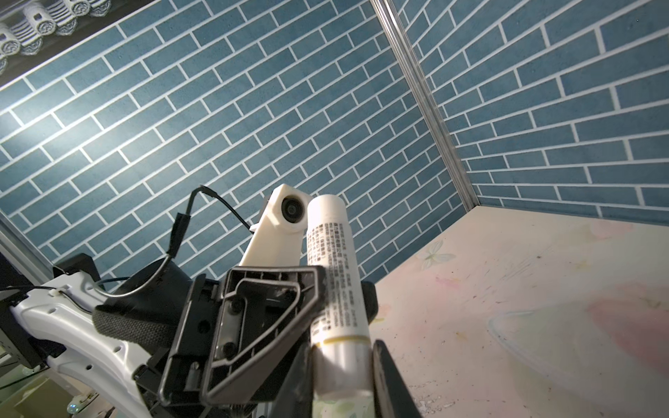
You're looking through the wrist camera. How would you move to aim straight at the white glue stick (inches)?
right 0.0 inches / up 0.4 inches

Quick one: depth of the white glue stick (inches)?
~3.6 inches

